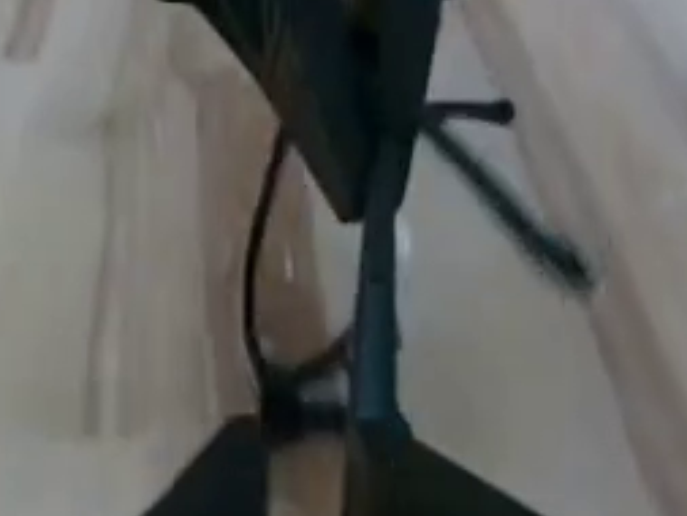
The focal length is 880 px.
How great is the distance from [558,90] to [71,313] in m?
0.192

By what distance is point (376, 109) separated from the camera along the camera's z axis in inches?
6.25

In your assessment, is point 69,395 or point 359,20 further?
point 69,395

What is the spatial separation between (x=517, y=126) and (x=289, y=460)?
15.7 cm

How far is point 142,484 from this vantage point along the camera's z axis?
0.187 metres

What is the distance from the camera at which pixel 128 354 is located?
0.214 metres

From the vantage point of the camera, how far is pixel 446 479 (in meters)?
0.086

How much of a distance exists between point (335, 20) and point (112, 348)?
10.3 centimetres

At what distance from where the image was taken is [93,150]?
27.3 centimetres

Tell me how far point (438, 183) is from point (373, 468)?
0.644 ft

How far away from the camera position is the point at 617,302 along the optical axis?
0.248 metres

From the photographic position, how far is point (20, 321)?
0.217m

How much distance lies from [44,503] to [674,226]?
19.7cm

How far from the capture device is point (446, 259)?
0.254 m

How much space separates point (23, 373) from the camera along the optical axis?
0.206 meters

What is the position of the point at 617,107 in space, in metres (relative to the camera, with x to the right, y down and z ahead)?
(0.093, -0.051, 0.322)

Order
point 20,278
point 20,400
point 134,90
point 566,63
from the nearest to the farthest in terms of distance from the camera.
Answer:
1. point 20,400
2. point 20,278
3. point 134,90
4. point 566,63

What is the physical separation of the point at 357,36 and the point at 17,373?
11.3 centimetres

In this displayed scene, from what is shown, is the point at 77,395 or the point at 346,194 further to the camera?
the point at 77,395

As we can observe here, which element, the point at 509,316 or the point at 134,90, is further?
the point at 134,90

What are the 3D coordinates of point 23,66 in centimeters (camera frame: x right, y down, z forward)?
(-11.4, -6.8, 30.4)

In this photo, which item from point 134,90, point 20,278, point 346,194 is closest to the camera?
point 346,194

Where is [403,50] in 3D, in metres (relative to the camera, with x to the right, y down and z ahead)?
(0.010, -0.036, 0.161)
